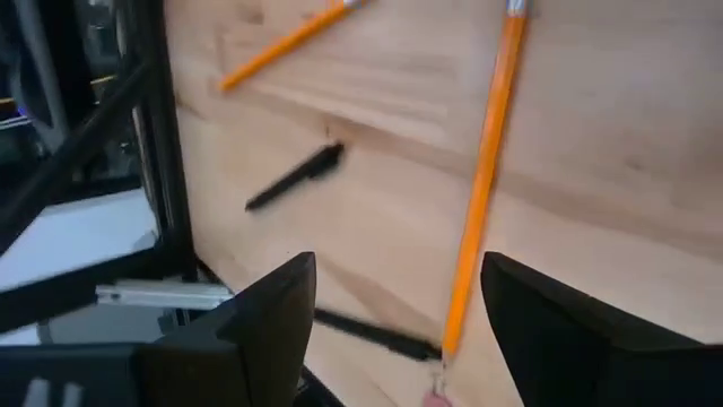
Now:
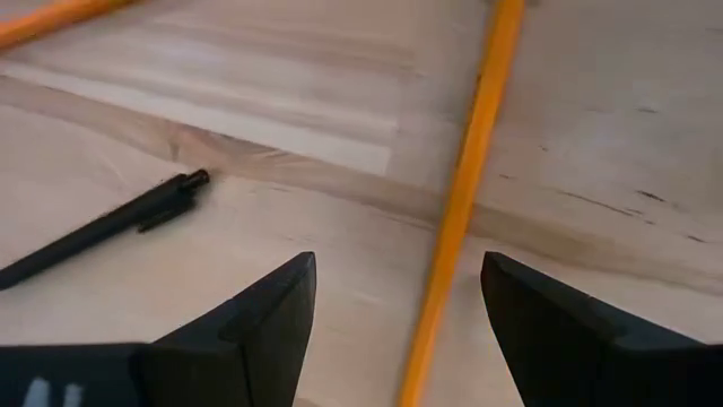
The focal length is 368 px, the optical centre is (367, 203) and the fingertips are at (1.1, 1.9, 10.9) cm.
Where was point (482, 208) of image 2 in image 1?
[502, 171]
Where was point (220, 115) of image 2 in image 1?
[351, 108]
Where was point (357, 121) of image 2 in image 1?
[426, 109]
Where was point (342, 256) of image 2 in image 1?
[418, 201]
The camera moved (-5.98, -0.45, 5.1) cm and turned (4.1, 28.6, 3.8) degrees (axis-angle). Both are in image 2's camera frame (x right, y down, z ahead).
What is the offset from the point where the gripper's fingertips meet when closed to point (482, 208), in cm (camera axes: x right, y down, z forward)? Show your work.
Same point in image 1: (502, 171)
Lens distortion: small
With the camera's turn undone = (502, 171) rotated by (-4.1, -28.6, -3.8) degrees = (311, 196)
Shift in x = 311 - 482 = -171 px
Pixels from centre = 311 - 367 = -56 px
Depth = (focal length * move right - pixels from centre * move ahead) / shift = (368 * (-5.98) - (-56) * 5.1) / (-171) = (-2200.64 - (-285.6)) / (-171) = -1915.04 / (-171) = 11.2 cm
Right of the camera = (x - centre x) * depth / focal length = (482 - 367) * 11.2 / 368 = 3.5 cm
Down from the camera = (y - centre y) * depth / focal length = (208 - 203) * 11.2 / 368 = 0.2 cm
Offset = (right, down, depth) - fingertips = (3.5, 0.2, 11.2) - (1.1, 1.9, 10.9) = (2.4, -1.7, 0.3) cm
Would closing now pinch that exact spot? maybe
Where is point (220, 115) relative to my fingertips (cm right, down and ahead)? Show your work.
Same point in image 1: (351, 108)
Lens distortion: small
With the camera's turn undone = (351, 108) rotated by (-4.1, -28.6, -3.8) degrees = (140, 131)
Shift in x = 140 - 220 = -80 px
Pixels from centre = 140 - 367 = -227 px
Depth = (focal length * move right - pixels from centre * move ahead) / shift = (368 * (-5.98) - (-227) * 5.1) / (-80) = (-2200.64 - (-1157.7)) / (-80) = -1042.94 / (-80) = 13.0 cm
Right of the camera = (x - centre x) * depth / focal length = (220 - 367) * 13.0 / 368 = -5.2 cm
Down from the camera = (y - centre y) * depth / focal length = (115 - 203) * 13.0 / 368 = -3.1 cm
Offset = (right, down, depth) - fingertips = (-5.2, -3.1, 13.0) - (1.1, 1.9, 10.9) = (-6.3, -5.0, 2.1) cm
Would closing now pinch that exact spot? no
